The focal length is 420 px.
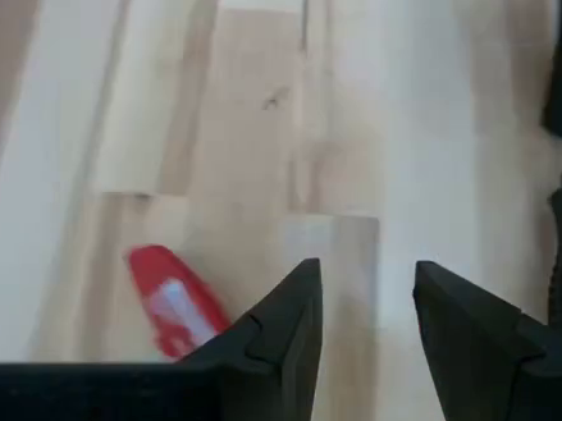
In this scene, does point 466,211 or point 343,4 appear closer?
point 466,211

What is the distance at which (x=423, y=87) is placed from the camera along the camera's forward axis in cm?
20.1

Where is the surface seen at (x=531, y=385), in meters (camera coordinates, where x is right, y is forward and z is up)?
(0.033, 0.051, -0.023)

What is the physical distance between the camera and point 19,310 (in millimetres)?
193

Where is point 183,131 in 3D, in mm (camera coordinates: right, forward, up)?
(-46, 205, 38)

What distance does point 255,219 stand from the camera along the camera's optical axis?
0.193 meters

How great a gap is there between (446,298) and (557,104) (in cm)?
16.0

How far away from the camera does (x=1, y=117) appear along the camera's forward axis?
0.702 ft

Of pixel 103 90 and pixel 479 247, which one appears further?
pixel 103 90

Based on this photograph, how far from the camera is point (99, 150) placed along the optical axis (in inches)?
8.13

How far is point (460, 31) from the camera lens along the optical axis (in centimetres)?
20.7

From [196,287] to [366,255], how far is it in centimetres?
7.5

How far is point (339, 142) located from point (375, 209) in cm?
3.7

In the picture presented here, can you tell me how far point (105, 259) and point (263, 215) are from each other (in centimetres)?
7.2

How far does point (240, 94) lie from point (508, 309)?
0.549 ft

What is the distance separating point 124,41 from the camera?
0.717 ft

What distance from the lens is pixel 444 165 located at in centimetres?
19.1

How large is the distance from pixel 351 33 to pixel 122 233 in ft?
0.489

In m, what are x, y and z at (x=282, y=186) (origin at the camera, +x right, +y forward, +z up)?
(0.001, 0.196, 0.011)

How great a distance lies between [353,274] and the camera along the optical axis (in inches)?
7.25
